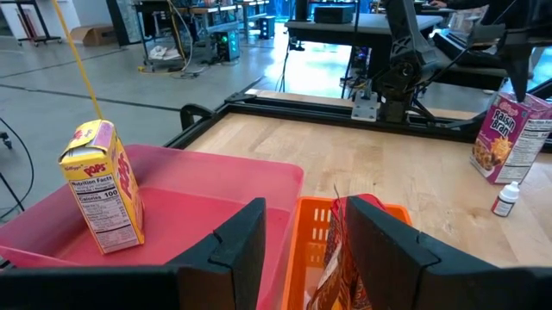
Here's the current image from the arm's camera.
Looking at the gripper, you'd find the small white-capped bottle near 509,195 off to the right in this shot.
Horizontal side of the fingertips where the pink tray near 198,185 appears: left
